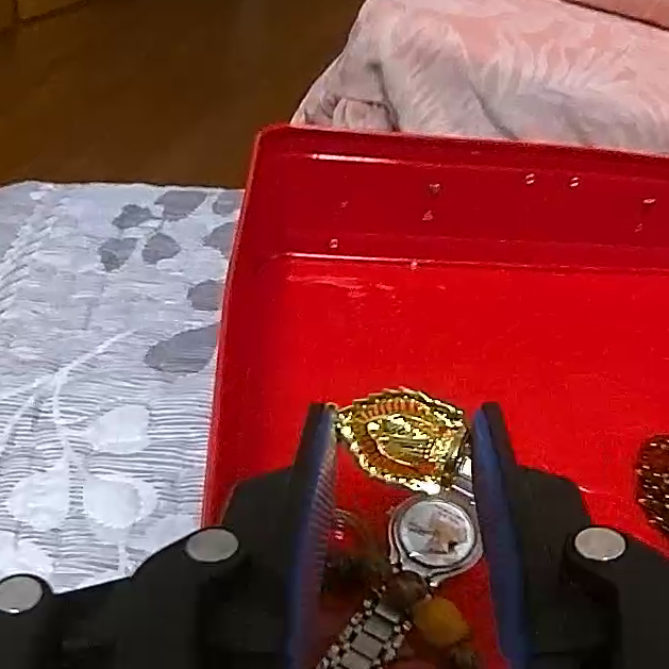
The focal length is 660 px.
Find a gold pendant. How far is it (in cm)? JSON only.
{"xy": [399, 446], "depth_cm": 12.2}
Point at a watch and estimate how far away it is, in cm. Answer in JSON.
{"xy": [429, 534], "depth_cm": 18.7}
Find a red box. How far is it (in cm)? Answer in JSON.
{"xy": [552, 168], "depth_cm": 26.8}
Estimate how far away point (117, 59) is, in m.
1.42
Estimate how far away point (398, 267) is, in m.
0.29
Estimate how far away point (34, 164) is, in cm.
108.3
